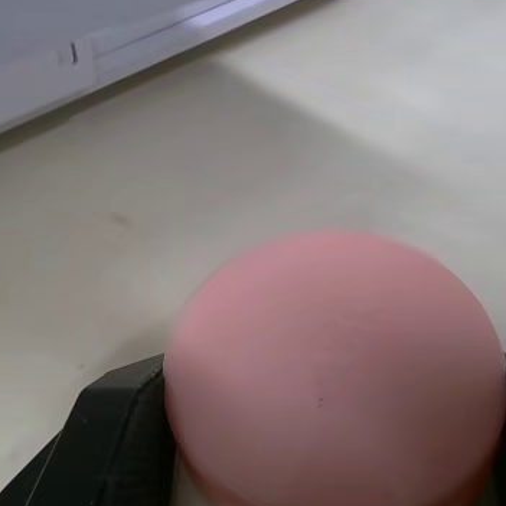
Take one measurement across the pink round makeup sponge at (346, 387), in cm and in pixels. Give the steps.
Real size ≈ 4.8 cm
Edges: (191, 474), (484, 312)
Size in the image = √((484 − 191)² + (474 − 312)²) = 335 px
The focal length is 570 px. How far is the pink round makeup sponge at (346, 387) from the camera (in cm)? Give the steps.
Depth = focal length × real size ÷ size in the image = 570 × 4.8 ÷ 335 = 8.2 cm
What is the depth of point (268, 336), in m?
0.082
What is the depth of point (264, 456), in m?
0.071
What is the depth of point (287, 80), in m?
0.167
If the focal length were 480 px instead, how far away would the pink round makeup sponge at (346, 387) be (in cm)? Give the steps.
Depth = focal length × real size ÷ size in the image = 480 × 4.8 ÷ 335 = 6.9 cm
